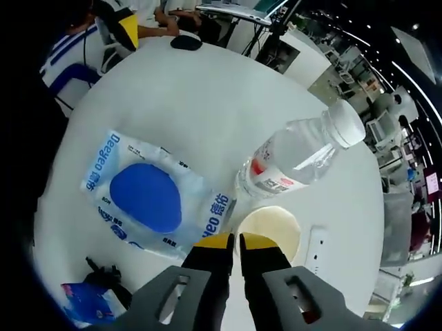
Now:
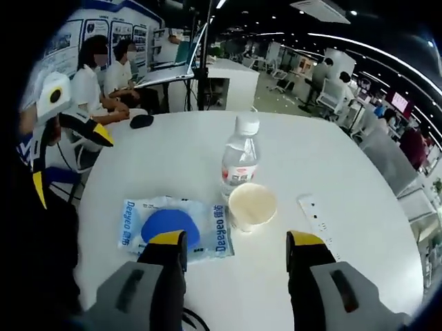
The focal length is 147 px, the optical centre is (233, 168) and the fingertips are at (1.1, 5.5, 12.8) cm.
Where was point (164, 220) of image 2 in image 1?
[144, 179]
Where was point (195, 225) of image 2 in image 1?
[180, 208]
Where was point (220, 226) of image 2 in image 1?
[211, 228]
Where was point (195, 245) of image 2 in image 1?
[170, 233]
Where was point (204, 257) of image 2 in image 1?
[173, 254]
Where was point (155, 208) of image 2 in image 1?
[140, 157]
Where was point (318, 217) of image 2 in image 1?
[317, 259]
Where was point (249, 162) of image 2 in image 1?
[303, 177]
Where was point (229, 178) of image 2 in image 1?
[261, 177]
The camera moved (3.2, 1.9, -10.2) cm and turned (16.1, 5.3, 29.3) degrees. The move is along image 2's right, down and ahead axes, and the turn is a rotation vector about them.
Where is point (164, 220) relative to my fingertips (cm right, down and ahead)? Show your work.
Same point in image 1: (144, 179)
Lens distortion: large, but it mostly cancels out here
Corrected for the turn = (144, 179) rotated by (-16.1, -5.3, -29.3) degrees = (145, 278)
Parallax in y = 278 - 220 = 58 px
Pixels from centre = 278 - 168 = 110 px
Depth = (focal length * move down - pixels from centre * move ahead) / parallax = (147 * 1.9 - 110 * (-10.2)) / 58 = (279.3 - (-1122)) / 58 = 1401.3 / 58 = 24.2 cm
Right of the camera: about -13.2 cm
Down from the camera: about 9.8 cm
Offset = (right, down, depth) - fingertips = (-13.2, 9.8, 24.2) - (1.1, 5.5, 12.8) = (-14.3, 4.3, 11.4) cm
Between the fingers? no
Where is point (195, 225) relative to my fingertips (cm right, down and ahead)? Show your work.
Same point in image 1: (180, 208)
Lens distortion: small
Corrected for the turn = (180, 208) rotated by (-16.1, -5.3, -29.3) degrees = (198, 288)
Parallax in y = 288 - 225 = 63 px
Pixels from centre = 288 - 168 = 120 px
Depth = (focal length * move down - pixels from centre * move ahead) / parallax = (147 * 1.9 - 120 * (-10.2)) / 63 = (279.3 - (-1224)) / 63 = 1503.3 / 63 = 23.9 cm
Right of the camera: about -6.7 cm
Down from the camera: about 10.2 cm
Offset = (right, down, depth) - fingertips = (-6.7, 10.2, 23.9) - (1.1, 5.5, 12.8) = (-7.8, 4.7, 11.1) cm
Between the fingers? no
